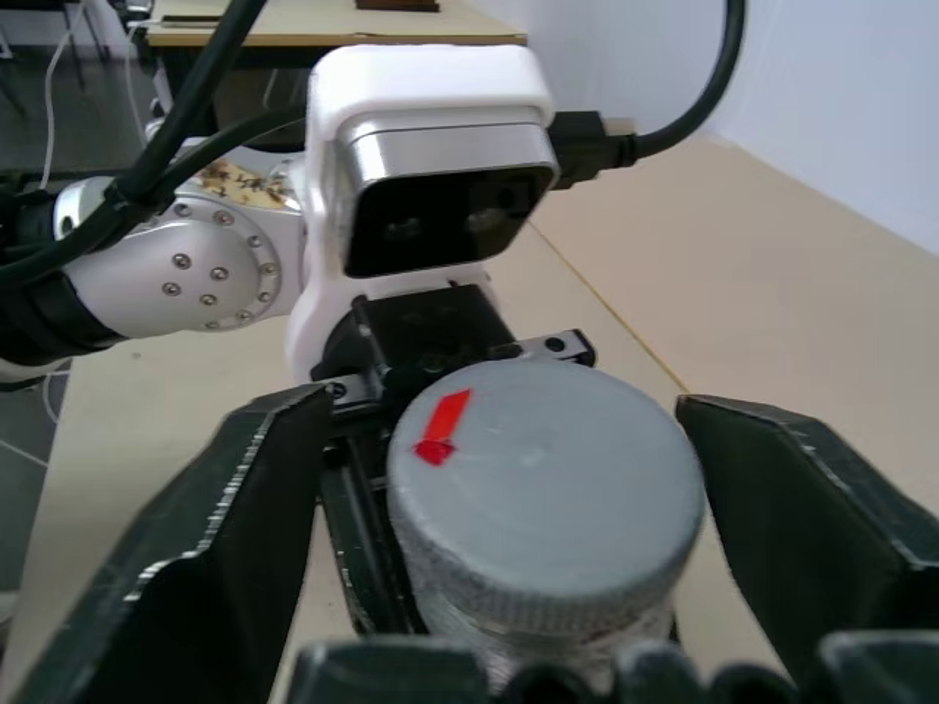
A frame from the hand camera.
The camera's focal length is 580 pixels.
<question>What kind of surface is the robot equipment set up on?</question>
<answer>A light beige tabletop</answer>
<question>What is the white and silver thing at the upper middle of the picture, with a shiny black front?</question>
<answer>A camera or sensor on a robot arm</answer>
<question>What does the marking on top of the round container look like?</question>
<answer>It is a small strip of bright red, roughly like an exclamation mark, near the left edge of the top.</answer>
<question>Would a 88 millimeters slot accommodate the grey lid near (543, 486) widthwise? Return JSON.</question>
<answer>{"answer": true}</answer>
